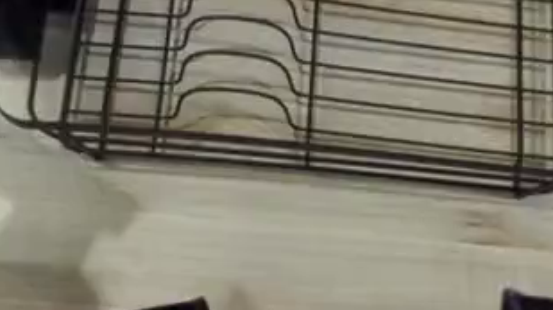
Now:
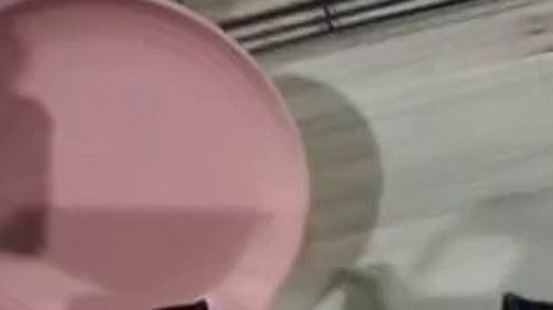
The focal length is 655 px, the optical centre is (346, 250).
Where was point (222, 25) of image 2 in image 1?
[215, 136]
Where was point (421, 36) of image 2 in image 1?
[380, 198]
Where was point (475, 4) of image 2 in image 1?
[431, 186]
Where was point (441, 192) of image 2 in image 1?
out of view
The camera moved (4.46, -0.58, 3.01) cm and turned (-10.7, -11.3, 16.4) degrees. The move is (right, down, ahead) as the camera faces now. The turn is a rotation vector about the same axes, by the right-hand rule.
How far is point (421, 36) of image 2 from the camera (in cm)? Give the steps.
In image 1: (380, 198)
Lens distortion: small
With the camera's turn undone = (380, 198) rotated by (10.7, 11.3, -16.4) degrees = (479, 42)
Disparity in x = 479 - 421 = 58 px
Pixels from centre = 479 - 346 = 133 px
Depth = (focal length * move right - pixels from centre * move ahead) / disparity = (655 * 4.46 - 133 * 3.01) / 58 = (2921.3 - 400.33) / 58 = 2520.97 / 58 = 43.5 cm
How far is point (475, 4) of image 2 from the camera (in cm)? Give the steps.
In image 1: (431, 186)
Lens distortion: small
With the camera's turn undone = (431, 186) rotated by (10.7, 11.3, -16.4) degrees = (530, 11)
Disparity in x = 530 - 475 = 55 px
Pixels from centre = 530 - 346 = 184 px
Depth = (focal length * move right - pixels from centre * move ahead) / disparity = (655 * 4.46 - 184 * 3.01) / 55 = (2921.3 - 553.84) / 55 = 2367.46 / 55 = 43.0 cm
